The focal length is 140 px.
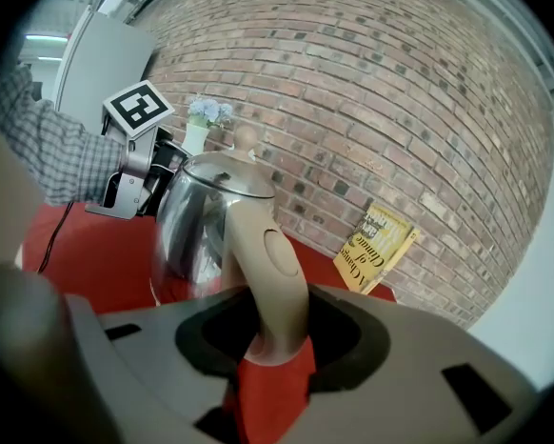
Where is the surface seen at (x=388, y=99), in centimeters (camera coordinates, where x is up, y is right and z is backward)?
(36.5, 33.2, -27.7)

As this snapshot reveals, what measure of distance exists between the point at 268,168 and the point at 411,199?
480 millimetres

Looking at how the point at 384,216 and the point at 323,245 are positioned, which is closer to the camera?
the point at 384,216

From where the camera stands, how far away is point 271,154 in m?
0.449

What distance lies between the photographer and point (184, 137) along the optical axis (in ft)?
1.765

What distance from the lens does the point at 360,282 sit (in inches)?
13.40

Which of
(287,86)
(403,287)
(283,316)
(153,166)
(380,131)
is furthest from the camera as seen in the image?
(403,287)

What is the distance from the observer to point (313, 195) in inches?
17.65

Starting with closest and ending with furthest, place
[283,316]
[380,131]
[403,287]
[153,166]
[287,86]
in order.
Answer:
[283,316] < [153,166] < [380,131] < [287,86] < [403,287]

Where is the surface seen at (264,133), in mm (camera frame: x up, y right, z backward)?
(294, -45, -434)

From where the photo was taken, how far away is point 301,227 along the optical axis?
1.619 feet

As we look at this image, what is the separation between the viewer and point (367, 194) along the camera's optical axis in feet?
1.285

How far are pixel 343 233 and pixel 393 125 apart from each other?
0.380 metres

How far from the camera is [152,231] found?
0.266 metres

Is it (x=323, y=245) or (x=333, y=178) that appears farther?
(x=323, y=245)

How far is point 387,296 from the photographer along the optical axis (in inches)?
15.29

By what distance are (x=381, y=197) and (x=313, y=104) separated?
0.357 metres

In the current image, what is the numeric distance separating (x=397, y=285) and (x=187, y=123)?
0.934 meters

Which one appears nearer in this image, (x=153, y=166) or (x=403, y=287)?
(x=153, y=166)

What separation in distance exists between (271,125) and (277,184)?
20.0 centimetres

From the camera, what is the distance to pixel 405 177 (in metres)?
0.336

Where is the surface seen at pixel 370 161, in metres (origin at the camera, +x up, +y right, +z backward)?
(0.179, 0.278, -0.360)

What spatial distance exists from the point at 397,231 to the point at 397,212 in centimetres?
14.1
